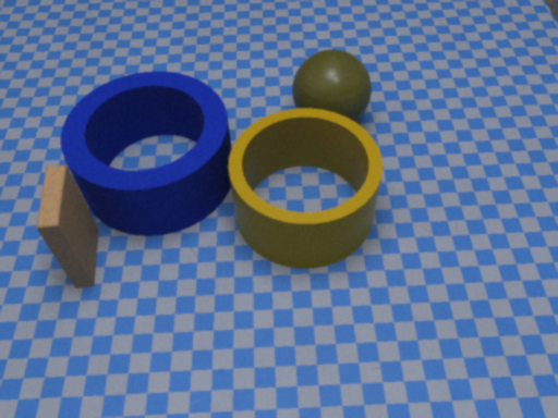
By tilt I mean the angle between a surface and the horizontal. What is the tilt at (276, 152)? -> 90 deg
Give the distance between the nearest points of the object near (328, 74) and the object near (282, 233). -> 0.013 m
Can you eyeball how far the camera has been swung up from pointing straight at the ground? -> 37 deg
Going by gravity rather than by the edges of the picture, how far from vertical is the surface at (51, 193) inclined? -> 90 deg
